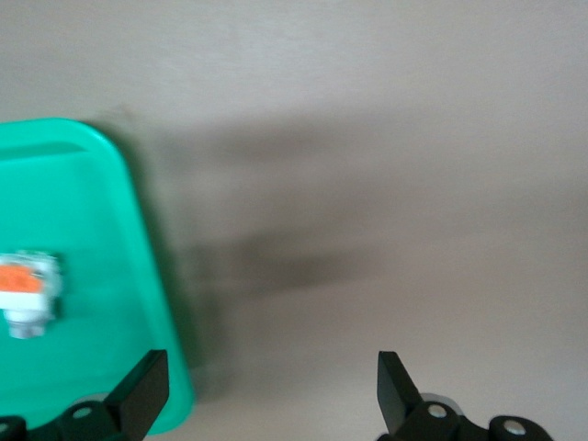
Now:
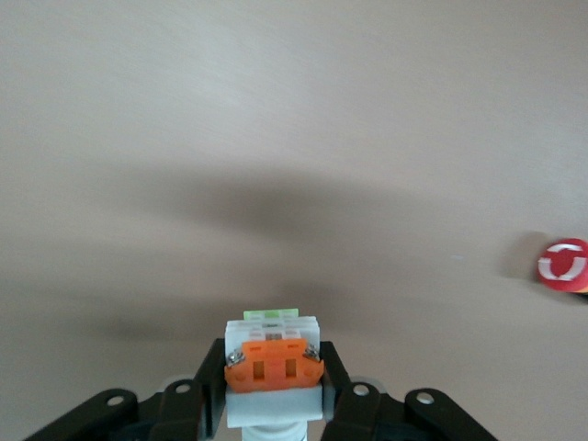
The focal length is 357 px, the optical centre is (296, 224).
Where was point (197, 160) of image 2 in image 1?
[509, 127]
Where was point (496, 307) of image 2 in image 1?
out of view
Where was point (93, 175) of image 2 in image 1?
[437, 168]
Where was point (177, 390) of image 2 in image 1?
on the gripper
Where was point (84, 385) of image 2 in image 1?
[451, 320]
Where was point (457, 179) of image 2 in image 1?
out of view
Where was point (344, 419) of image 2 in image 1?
on the gripper
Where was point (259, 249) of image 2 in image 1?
[563, 175]
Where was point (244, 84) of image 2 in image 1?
[537, 52]
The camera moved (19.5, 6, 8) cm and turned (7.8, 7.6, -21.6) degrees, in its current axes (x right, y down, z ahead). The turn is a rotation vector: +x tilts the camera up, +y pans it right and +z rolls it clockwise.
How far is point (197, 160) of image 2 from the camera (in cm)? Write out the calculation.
Match in image 1: (509, 127)
Lens distortion: small
Corrected for the turn = (509, 127) rotated by (-7.8, -7.6, 21.6) degrees = (458, 251)
Shift in x = 458 - 197 = 261 px
Pixels from centre = 458 - 296 = 162 px
Depth = (focal length * move right - pixels from centre * move ahead) / shift = (357 * 19.5 - 162 * 8) / 261 = (6961.5 - 1296) / 261 = 5665.5 / 261 = 21.7 cm
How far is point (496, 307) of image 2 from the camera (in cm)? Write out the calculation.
Match in image 1: out of view, so can't triangulate
Estimated depth ~ 26.2 cm
